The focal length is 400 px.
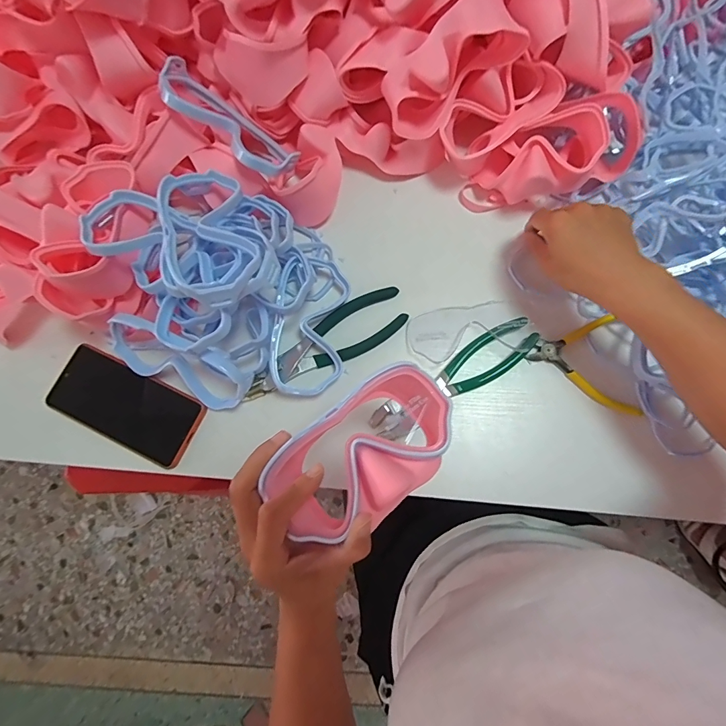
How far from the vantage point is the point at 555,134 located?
47.2 cm

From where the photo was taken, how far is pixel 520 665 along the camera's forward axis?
23.4 cm

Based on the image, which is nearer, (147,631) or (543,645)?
(543,645)

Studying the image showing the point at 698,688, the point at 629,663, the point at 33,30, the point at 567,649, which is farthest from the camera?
the point at 33,30

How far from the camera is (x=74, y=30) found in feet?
1.26

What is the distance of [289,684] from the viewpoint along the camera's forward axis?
0.994 ft

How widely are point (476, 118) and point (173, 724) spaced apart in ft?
5.14

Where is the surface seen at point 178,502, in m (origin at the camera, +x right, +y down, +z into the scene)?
(-0.549, 0.417, 1.182)

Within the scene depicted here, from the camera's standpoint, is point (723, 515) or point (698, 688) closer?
point (698, 688)

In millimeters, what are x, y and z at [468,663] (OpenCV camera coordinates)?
(68, 192, 254)

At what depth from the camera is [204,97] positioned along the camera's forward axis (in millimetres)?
437

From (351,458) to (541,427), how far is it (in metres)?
0.25

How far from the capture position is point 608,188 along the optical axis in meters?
0.46

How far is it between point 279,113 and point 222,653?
4.248 ft

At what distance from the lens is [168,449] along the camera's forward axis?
436 millimetres

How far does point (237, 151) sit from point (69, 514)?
127.3cm

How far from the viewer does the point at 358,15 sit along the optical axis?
0.42m

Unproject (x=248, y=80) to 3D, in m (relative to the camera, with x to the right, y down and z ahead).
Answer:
(-0.117, -0.289, 0.406)

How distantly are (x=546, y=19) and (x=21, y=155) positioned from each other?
0.59 metres

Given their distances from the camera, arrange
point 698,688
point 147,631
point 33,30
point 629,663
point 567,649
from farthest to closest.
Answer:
point 147,631 > point 33,30 > point 567,649 > point 629,663 > point 698,688

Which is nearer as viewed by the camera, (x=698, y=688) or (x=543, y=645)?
(x=698, y=688)

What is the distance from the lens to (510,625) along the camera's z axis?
266mm

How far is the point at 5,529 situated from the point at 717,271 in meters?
1.74
